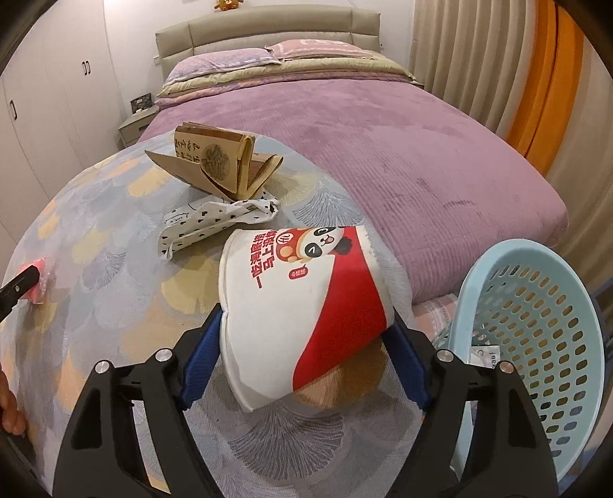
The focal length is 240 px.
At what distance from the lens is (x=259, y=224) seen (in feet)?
0.511

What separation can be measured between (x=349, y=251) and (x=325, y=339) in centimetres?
3.8

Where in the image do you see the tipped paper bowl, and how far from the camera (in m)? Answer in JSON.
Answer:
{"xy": [299, 307], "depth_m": 0.093}

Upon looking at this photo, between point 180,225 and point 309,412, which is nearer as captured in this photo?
point 309,412

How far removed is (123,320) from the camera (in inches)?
4.60

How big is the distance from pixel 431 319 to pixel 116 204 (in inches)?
19.15

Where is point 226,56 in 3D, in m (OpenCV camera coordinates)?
(-0.494, -1.187, 1.026)

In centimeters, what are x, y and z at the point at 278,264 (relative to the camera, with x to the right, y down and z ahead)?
(-1.2, 0.6, 10.4)

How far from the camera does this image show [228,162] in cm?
14.0

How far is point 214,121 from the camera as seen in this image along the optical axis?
762 mm

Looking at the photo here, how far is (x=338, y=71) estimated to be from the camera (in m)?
1.170

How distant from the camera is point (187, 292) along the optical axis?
0.130m

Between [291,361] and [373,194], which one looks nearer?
[291,361]

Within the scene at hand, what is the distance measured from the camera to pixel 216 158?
0.473 ft

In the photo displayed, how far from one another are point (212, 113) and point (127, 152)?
735 mm

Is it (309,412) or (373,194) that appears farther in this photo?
(373,194)

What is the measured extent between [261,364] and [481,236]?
0.503m

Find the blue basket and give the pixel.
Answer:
[536,307]

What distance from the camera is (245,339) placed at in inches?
3.58
